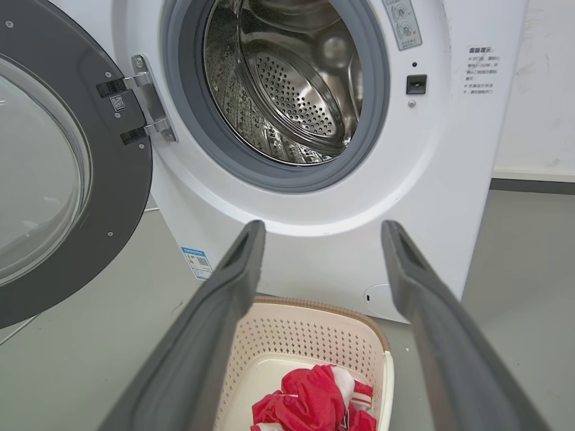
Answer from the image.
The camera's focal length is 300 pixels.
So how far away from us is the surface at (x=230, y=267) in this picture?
Roughly 9.1 centimetres from the viewpoint.
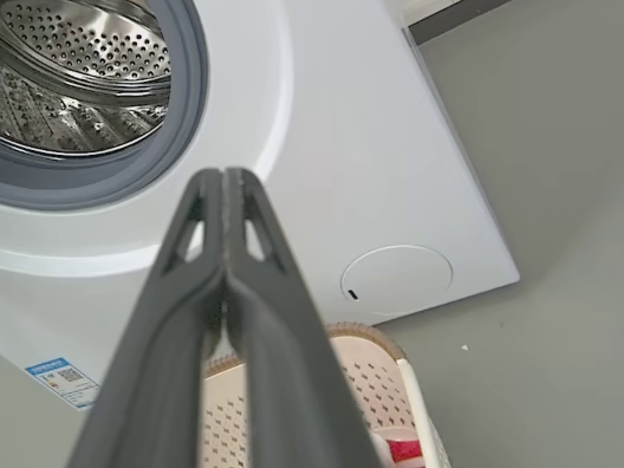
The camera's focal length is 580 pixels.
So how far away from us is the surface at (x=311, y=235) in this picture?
Roughly 60.0 centimetres from the viewpoint.
